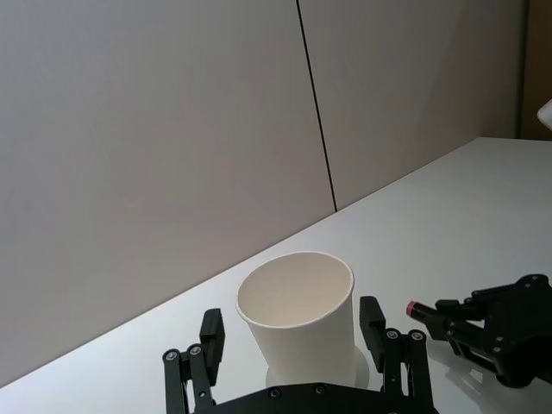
Question: Which of the spot at pixel [319, 20] and the spot at pixel [14, 308] is the camera farther from?
Answer: spot at pixel [319, 20]

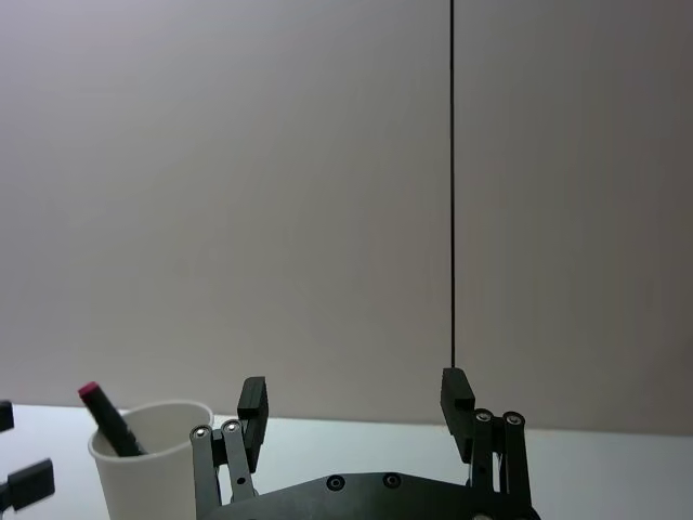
Question: Which of the spot at pixel [43, 108] and the spot at pixel [505, 22] is the camera farther from?
Answer: spot at pixel [43, 108]

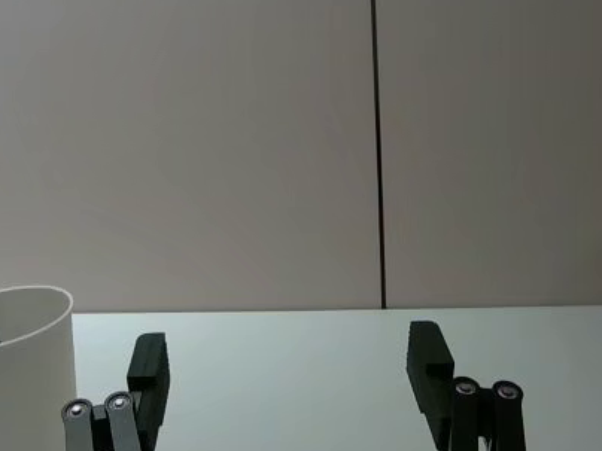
Question: Which of the spot at pixel [187, 398] and the spot at pixel [268, 262] is the camera farther from?
Answer: spot at pixel [268, 262]

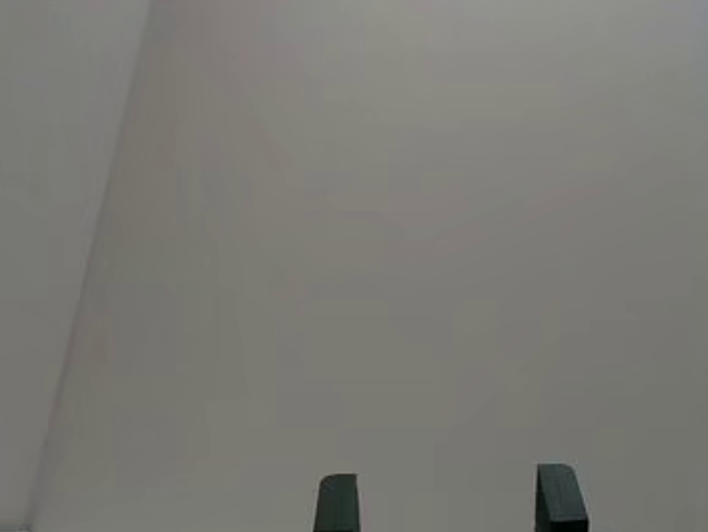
Question: Which of the spot at pixel [474, 482] and the spot at pixel [7, 306] is the camera farther from?
Answer: spot at pixel [7, 306]

